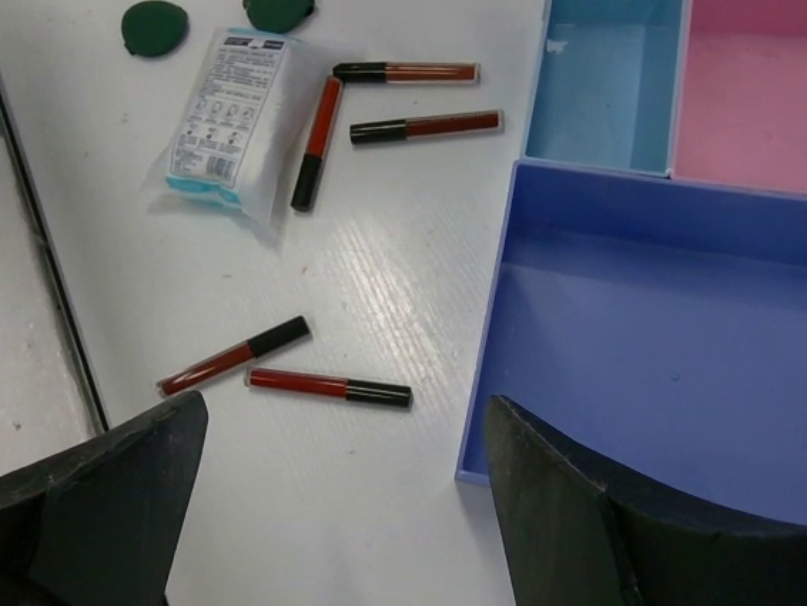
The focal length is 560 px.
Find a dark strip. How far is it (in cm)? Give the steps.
Location: (291, 331)
Endpoints: (250, 349), (307, 323)
Apparent size = √((307 − 250)² + (349 − 323)²) = 63 px
Physical size ≈ 4.0 cm
Distance = focal length × physical size ÷ apparent size = 560 × 4.0 ÷ 63 = 35.6 cm
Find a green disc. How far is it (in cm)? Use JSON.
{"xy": [156, 26], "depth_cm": 44.1}
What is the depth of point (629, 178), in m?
0.279
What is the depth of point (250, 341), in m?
0.355
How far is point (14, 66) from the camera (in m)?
0.460
